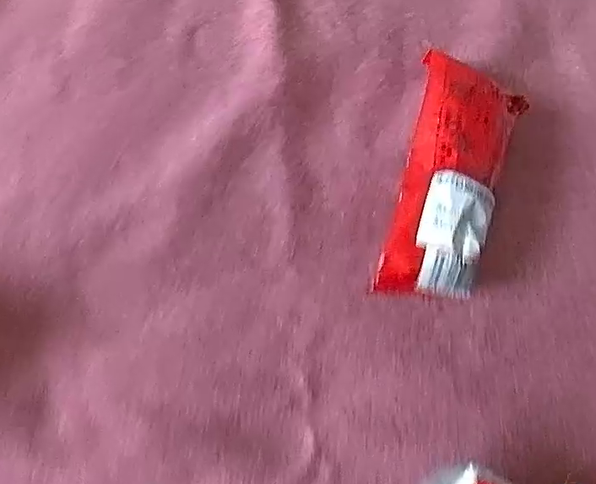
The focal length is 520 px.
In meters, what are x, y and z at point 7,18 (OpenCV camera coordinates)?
(-0.141, -0.116, 0.207)

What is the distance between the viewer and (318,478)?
0.163 metres

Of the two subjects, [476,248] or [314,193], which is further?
[314,193]

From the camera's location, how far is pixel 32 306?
0.171m

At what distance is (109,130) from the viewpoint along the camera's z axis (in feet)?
0.633

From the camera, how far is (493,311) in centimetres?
18.8

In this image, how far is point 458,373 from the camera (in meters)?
0.180

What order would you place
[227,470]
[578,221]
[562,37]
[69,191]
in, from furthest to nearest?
[562,37] → [578,221] → [69,191] → [227,470]

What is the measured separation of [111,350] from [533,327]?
159 mm

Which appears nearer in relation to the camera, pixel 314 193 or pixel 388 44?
pixel 314 193

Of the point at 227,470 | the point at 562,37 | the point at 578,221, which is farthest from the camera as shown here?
the point at 562,37

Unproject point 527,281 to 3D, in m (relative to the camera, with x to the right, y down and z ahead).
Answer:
(0.092, 0.013, 0.195)

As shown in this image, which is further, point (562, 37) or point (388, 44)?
point (562, 37)

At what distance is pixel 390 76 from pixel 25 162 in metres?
0.153

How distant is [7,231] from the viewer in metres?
0.178

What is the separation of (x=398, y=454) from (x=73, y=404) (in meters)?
0.116

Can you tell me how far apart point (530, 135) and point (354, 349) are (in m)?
0.128

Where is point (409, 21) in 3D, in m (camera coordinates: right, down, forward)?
(0.048, -0.107, 0.227)

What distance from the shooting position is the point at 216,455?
0.531 ft

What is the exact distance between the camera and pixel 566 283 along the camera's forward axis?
197 mm

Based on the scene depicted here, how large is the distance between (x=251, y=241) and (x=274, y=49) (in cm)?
8.5

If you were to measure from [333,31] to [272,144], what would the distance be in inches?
2.54

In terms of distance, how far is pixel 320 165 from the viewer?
0.198m
